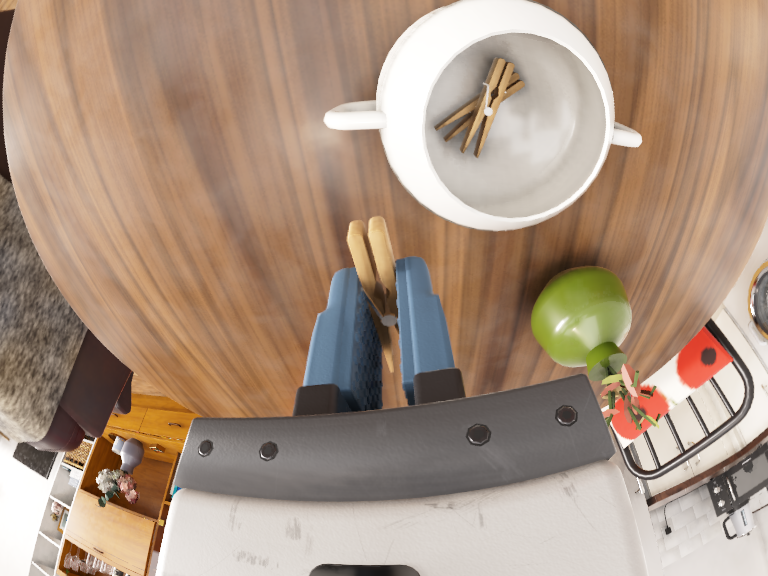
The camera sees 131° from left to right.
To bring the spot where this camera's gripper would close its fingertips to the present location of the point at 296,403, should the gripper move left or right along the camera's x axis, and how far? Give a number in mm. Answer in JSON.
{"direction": "left", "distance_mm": 23}

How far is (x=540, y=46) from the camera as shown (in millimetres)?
161

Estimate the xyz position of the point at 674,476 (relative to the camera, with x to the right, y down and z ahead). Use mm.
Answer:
(1414, 917, 1011)

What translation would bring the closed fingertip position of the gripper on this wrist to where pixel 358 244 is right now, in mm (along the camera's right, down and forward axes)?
(-10, -18, -27)

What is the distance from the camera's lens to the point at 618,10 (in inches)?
5.74

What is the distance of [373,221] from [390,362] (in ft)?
0.213

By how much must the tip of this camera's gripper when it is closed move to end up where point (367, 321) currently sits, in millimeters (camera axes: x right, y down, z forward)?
(-7, 7, -14)

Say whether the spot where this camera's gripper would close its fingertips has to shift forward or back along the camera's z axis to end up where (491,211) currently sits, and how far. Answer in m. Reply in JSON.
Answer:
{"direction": "forward", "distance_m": 0.084}

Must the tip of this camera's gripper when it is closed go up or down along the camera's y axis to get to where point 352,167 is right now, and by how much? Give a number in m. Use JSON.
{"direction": "up", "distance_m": 0.097}

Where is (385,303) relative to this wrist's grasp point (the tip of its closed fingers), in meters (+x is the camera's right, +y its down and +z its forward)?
(-0.001, 0.001, -0.003)

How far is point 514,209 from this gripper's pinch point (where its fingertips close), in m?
0.132

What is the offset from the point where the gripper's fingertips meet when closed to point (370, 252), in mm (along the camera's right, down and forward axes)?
(-6, -17, -19)

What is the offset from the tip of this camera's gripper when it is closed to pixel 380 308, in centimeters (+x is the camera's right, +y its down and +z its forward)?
(-0.3, 0.3, -0.9)

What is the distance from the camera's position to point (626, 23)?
5.95 inches

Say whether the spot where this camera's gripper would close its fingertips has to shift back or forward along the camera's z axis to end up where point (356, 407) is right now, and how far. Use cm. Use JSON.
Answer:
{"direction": "back", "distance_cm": 4.5}

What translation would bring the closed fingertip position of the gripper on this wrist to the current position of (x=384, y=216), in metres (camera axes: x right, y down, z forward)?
(-0.001, -0.064, 0.141)

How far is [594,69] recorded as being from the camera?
4.53 inches

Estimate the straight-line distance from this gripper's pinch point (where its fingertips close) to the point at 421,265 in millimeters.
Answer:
25
